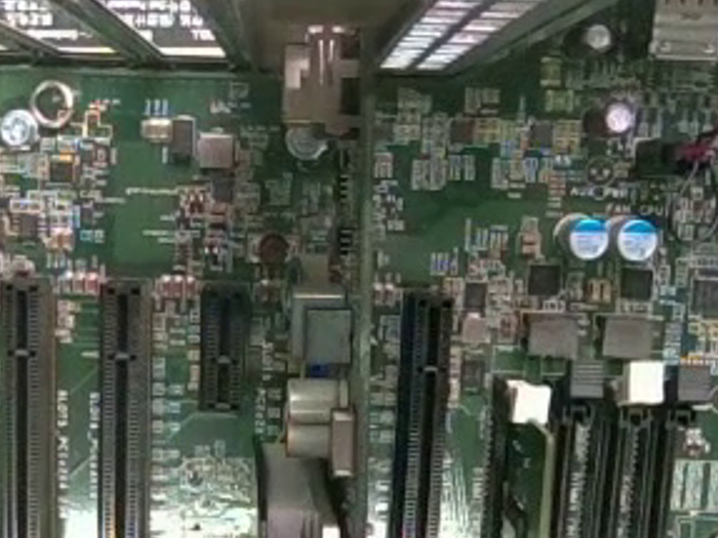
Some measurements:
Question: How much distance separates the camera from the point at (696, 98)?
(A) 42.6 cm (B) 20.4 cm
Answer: B

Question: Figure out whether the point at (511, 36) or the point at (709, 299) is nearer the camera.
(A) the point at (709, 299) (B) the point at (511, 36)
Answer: B

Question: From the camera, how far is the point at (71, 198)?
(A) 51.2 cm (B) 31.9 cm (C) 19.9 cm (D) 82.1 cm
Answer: C

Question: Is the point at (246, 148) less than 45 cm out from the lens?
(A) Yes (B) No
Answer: A

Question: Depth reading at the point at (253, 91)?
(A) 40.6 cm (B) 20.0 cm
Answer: B

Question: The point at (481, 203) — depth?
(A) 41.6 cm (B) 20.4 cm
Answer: B

